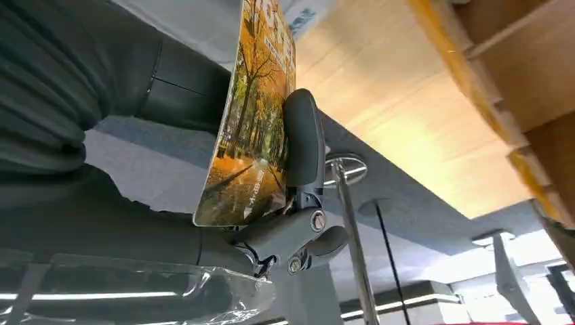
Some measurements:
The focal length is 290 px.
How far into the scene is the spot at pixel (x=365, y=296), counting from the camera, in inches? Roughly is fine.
51
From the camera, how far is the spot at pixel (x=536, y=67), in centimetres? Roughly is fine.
14
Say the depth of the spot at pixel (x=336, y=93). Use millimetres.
231
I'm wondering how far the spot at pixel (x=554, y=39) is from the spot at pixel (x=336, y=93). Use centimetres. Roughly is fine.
13
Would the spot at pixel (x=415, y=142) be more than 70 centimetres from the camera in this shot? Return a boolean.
False
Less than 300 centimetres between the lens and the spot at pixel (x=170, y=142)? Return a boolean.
True
